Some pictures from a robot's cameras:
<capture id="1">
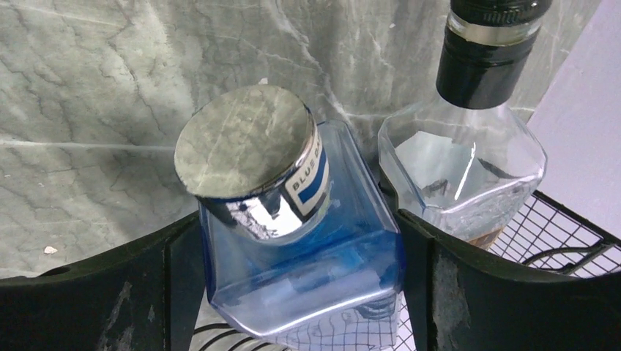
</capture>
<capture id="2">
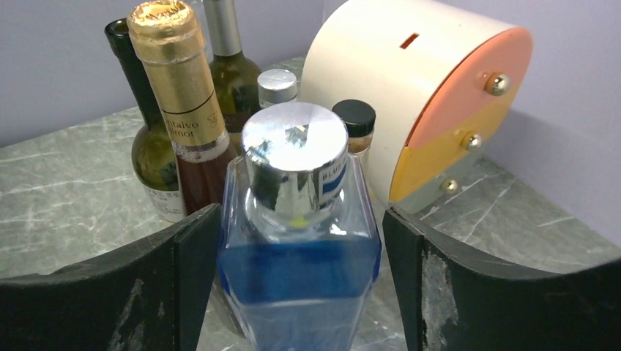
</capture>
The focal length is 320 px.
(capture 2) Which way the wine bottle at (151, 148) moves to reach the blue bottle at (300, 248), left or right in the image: right.
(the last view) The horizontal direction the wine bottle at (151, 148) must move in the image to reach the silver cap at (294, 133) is right.
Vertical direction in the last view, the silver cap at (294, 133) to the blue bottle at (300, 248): down.
